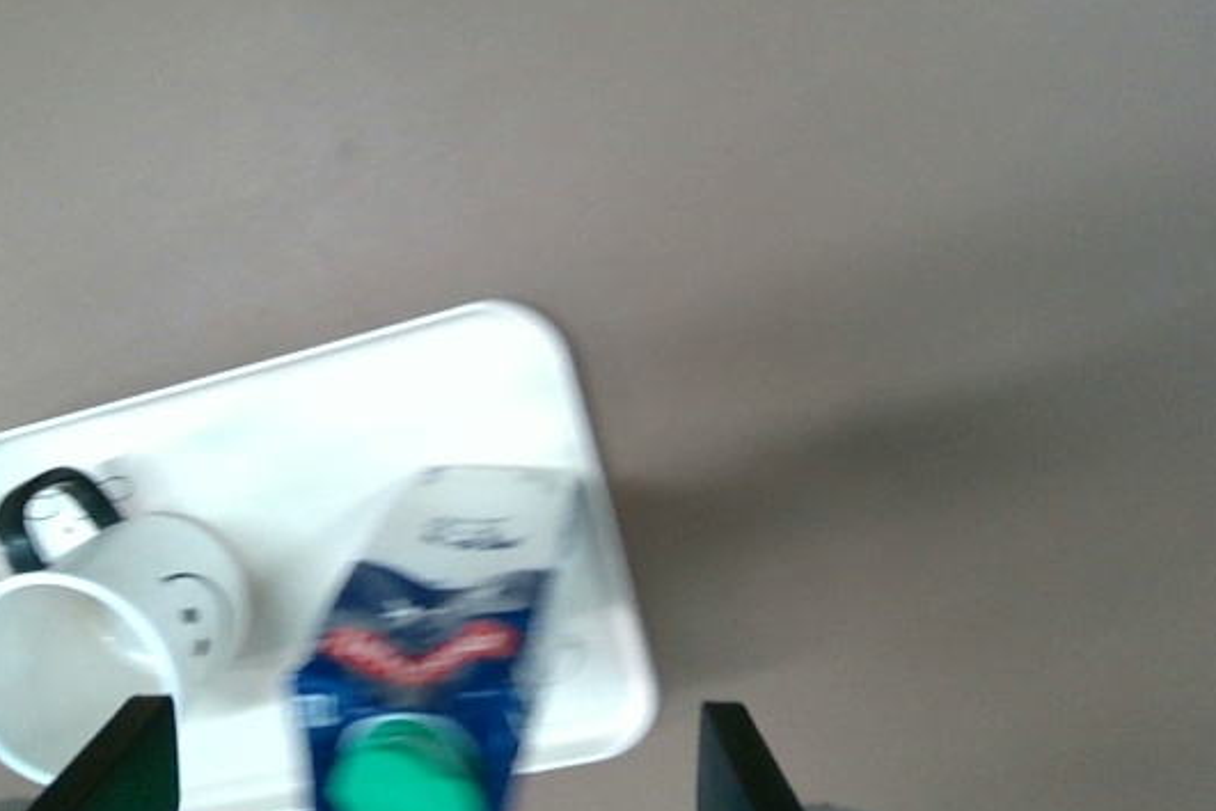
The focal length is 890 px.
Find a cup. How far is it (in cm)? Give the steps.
Location: (140, 615)
Opposite edges: (36, 779), (146, 515)
Size in pixels = sqrt((146 - 36)^2 + (779 - 515)^2) = 286 px
True size: about 11.8 cm
Distance from the camera = focal length * true size / size in pixels = 890 * 11.8 / 286 = 36.7 cm
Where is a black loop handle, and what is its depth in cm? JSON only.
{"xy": [19, 546], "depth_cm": 37.2}
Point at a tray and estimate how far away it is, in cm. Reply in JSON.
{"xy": [287, 454], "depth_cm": 41.0}
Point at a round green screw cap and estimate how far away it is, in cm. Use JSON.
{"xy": [404, 793], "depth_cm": 21.4}
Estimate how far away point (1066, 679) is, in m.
0.389
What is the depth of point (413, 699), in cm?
23.0
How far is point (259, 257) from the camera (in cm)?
39.5
